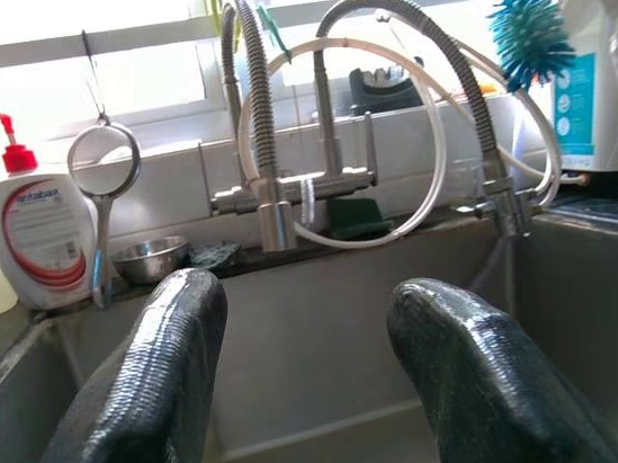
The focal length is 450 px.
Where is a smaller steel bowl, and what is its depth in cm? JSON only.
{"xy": [146, 263], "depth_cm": 47.0}
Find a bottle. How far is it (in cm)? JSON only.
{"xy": [38, 217], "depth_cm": 43.7}
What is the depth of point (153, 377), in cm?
6.1
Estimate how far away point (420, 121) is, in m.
0.55
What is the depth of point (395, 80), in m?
0.57
